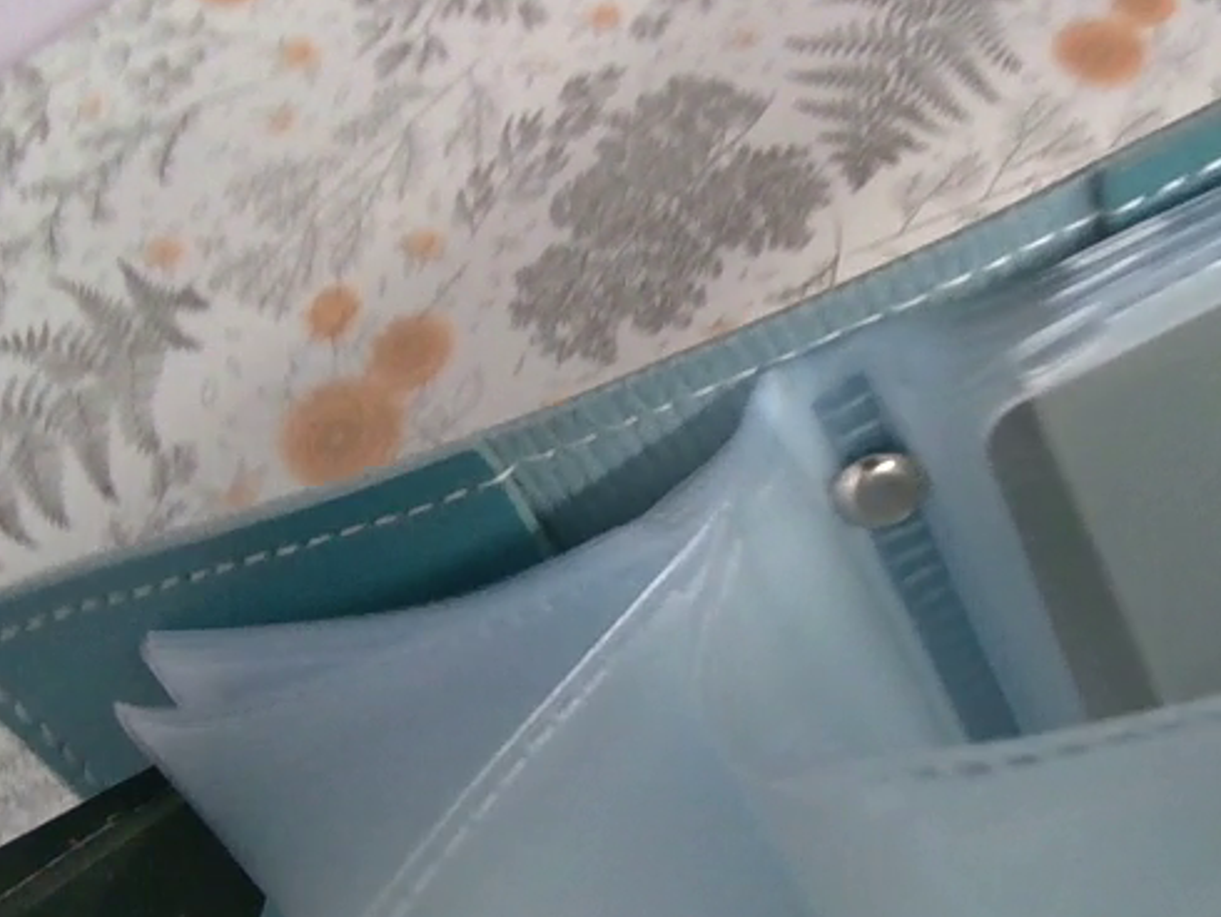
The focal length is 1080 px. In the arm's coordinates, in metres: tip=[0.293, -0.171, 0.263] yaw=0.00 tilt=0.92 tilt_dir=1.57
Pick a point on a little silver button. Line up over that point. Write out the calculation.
Little silver button: pixel (878, 489)
Going straight down, the gripper lands at: (767, 813)
Offset right in the picture: about 0.008 m
Offset up in the picture: about 0.015 m
Picture right, in the arm's axes = (cos(yaw), sin(yaw)) = (cos(0.00), sin(0.00)) = (1.000, 0.000)
Picture up, in the arm's axes = (-sin(yaw), cos(yaw)) = (0.000, 1.000)
Move = offset right * picture right + offset up * picture up = 0.008 * (1.000, 0.000) + 0.015 * (0.000, 1.000) = (0.008, 0.015) m
Target = tip + move = (0.293, -0.171) + (0.008, 0.015) = (0.301, -0.156) m
Distance to move = sqrt(0.008^2 + 0.015^2) = 0.017 m
Lined up before moving (within 0.02 m)? 0.017 < 0.02, so yes
